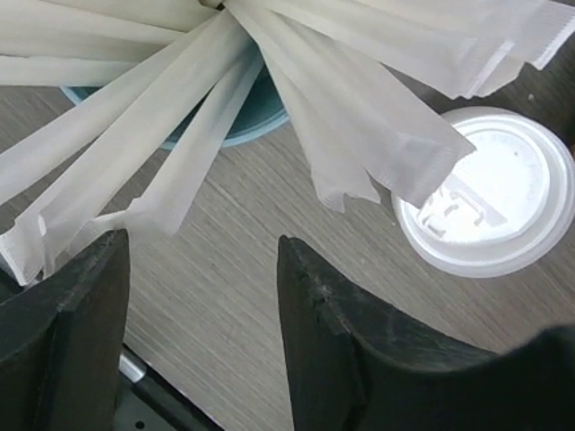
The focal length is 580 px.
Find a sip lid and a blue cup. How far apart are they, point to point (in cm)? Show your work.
Sip lid: pixel (494, 220), depth ≈ 32.1 cm
Blue cup: pixel (262, 116), depth ≈ 19.7 cm
Difference in the image plane ≈ 14.8 cm
Depth difference = 32.1 - 19.7 = 12.4 cm
Straight-line distance = √(difference in the image plane² + depth difference²) = √(14.8² + 12.4²) = 19.3 cm
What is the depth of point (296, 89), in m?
0.169
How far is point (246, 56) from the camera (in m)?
0.211
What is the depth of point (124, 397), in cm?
37.8
